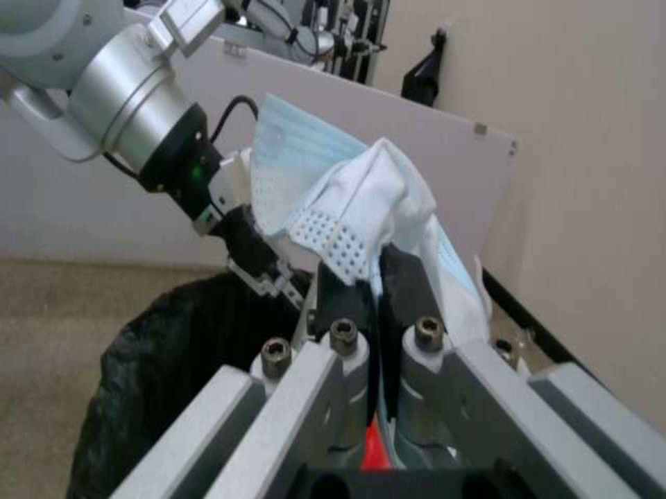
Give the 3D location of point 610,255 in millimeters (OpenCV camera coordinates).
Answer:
(708, 17, 859)

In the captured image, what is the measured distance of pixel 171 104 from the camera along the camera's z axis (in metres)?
0.270

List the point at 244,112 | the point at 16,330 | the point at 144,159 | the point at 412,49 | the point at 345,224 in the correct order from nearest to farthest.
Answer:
1. the point at 345,224
2. the point at 144,159
3. the point at 16,330
4. the point at 244,112
5. the point at 412,49

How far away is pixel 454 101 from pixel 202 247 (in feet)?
3.537

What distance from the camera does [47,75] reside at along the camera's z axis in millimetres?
239

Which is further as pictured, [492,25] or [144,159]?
[492,25]

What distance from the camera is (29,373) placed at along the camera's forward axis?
20.58 inches

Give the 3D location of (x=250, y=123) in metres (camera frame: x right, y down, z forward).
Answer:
(-0.185, -0.205, 0.745)

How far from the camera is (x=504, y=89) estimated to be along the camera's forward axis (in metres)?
1.155

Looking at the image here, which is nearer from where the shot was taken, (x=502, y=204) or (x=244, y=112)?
(x=244, y=112)

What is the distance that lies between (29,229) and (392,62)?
1625 millimetres

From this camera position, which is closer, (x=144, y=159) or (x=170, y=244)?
(x=144, y=159)

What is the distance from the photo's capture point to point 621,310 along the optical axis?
836 mm

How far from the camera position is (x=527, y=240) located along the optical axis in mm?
1068

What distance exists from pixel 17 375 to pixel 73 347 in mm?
75

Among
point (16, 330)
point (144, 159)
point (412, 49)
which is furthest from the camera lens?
point (412, 49)

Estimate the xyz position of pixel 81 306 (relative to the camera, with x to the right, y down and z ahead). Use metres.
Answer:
(-0.482, 0.086, 0.640)

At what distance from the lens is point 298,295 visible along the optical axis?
1.120 feet

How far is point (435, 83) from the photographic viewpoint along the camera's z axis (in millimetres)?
1471

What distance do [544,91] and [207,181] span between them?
109.9 centimetres

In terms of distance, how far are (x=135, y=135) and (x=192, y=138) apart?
0.041 m

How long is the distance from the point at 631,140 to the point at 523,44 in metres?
0.418

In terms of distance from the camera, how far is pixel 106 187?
0.708 m
